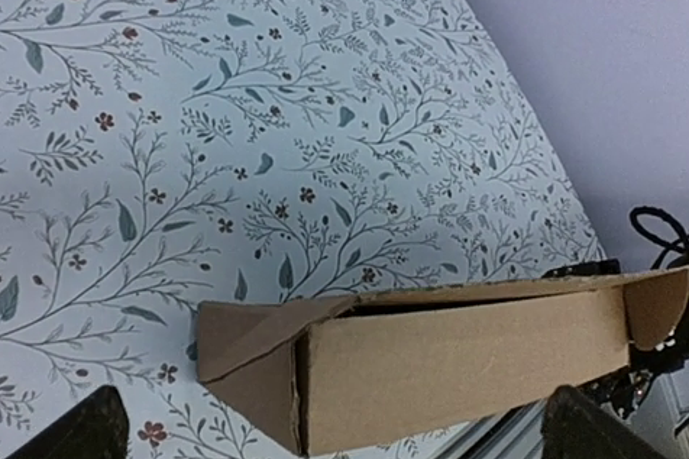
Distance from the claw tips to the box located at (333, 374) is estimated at 10 centimeters.
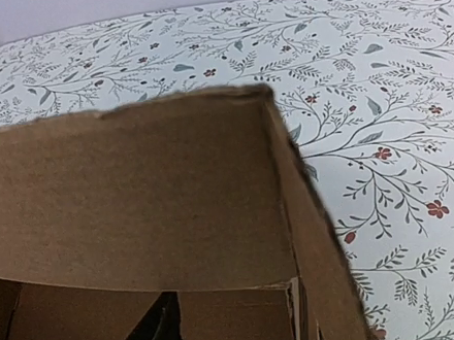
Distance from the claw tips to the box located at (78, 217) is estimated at 5 centimeters.
